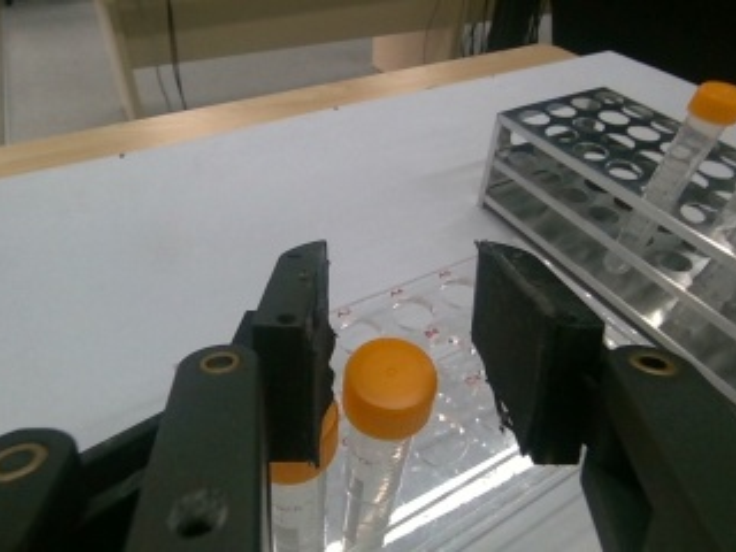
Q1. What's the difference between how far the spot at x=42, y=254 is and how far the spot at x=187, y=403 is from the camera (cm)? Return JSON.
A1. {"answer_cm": 24.7}

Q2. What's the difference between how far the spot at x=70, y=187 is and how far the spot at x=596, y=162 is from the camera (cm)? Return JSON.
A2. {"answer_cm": 8.2}

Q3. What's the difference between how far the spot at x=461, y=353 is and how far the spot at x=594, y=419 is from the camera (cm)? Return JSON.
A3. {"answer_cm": 10.6}

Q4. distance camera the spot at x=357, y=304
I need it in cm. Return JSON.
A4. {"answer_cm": 19.6}

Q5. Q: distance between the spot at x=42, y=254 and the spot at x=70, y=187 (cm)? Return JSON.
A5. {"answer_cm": 7.9}

